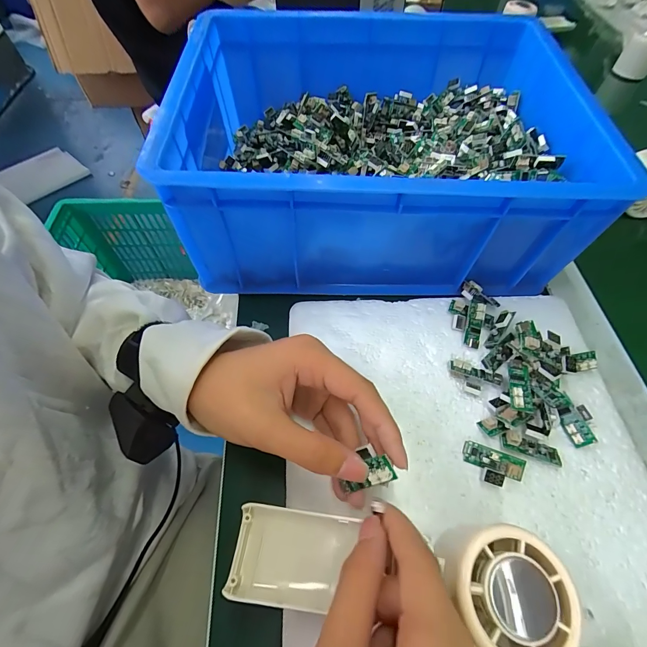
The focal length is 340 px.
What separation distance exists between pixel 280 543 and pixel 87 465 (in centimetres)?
16.2

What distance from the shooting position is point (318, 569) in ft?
0.611

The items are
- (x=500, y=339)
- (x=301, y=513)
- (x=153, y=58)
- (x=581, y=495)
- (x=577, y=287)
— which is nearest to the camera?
(x=301, y=513)

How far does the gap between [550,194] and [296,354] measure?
191 mm

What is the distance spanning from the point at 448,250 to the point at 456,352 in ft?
0.280

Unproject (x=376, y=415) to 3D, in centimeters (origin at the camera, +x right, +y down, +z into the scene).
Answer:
(3.1, 5.1, 19.2)

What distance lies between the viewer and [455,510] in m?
0.219

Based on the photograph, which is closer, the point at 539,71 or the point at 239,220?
the point at 239,220

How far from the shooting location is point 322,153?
0.319 meters

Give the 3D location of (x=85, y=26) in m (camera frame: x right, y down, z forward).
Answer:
(-0.615, -0.774, 0.909)

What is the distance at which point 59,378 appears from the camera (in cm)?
25.7

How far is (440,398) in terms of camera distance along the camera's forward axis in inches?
10.17

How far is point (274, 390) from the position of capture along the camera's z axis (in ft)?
0.657

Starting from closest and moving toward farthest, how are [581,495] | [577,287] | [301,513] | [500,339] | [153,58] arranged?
[301,513] < [581,495] < [500,339] < [577,287] < [153,58]

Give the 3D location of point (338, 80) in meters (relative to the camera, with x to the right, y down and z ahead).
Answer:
(0.017, -0.268, 0.375)

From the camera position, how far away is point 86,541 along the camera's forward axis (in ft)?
0.808

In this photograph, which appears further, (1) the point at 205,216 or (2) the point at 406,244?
(2) the point at 406,244

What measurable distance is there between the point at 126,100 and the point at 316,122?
101.6cm

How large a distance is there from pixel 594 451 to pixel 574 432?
0.79 inches

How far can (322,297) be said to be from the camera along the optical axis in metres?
0.312

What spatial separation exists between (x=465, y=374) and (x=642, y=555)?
14.6cm

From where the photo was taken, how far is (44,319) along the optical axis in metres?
0.239
